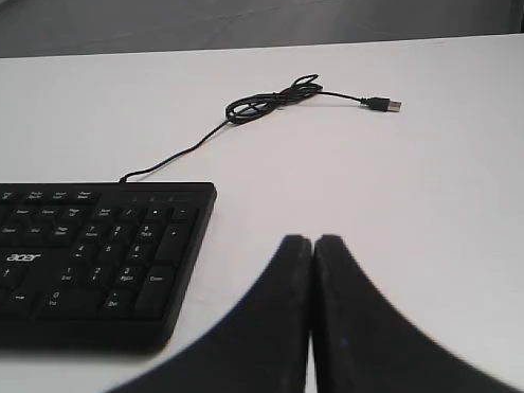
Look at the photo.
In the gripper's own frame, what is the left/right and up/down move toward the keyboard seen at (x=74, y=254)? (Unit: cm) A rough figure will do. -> Left: 14cm / down: 10cm
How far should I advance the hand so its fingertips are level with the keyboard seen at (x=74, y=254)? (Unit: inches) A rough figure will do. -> Approximately 7in
